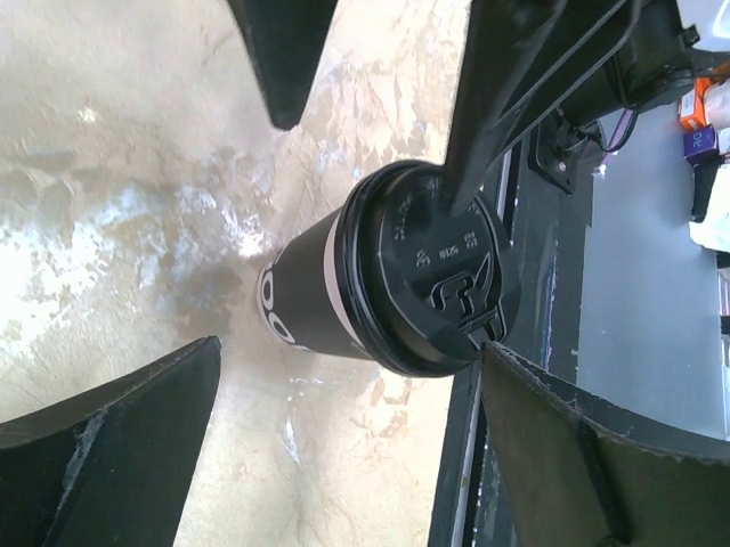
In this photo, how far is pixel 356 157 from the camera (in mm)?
307

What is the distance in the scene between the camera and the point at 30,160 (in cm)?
19.4

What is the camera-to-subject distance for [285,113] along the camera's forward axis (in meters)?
0.186

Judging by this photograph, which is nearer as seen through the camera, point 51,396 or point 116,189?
point 51,396

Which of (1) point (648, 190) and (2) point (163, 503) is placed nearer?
(2) point (163, 503)

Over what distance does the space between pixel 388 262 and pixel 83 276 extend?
14.5cm

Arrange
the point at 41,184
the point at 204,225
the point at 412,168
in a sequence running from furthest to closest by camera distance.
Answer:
the point at 204,225
the point at 41,184
the point at 412,168

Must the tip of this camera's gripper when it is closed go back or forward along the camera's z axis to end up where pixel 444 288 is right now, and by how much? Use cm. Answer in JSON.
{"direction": "forward", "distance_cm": 1.9}

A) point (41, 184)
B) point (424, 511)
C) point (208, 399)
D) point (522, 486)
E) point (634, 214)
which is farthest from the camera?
point (634, 214)

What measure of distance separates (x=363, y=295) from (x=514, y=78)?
3.11 inches

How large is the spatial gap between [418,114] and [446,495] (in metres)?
0.286

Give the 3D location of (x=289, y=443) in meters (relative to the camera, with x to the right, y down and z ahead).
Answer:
(-0.046, 0.093, 0.246)

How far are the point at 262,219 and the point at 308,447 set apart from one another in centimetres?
13.3

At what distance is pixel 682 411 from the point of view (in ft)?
1.790

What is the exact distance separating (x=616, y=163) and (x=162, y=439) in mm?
595

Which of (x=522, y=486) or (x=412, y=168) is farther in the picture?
(x=412, y=168)

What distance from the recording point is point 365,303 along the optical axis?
5.90 inches

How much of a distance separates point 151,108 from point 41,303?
110 millimetres

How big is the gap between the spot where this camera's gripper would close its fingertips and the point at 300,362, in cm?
11.7

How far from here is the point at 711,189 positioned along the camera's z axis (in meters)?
0.649

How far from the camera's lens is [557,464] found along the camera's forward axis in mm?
88

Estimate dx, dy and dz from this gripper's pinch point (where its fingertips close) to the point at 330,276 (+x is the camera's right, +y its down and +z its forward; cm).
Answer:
(-0.7, -2.5, 1.2)

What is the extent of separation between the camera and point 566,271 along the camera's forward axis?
43.4 cm

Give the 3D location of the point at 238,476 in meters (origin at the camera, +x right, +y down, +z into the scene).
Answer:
(-0.069, 0.103, 0.227)

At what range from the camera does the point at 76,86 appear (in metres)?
0.209

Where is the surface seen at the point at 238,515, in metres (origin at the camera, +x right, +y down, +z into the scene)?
(-0.068, 0.121, 0.224)

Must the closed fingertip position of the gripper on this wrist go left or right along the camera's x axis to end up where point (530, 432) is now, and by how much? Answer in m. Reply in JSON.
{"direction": "right", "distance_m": 0.045}
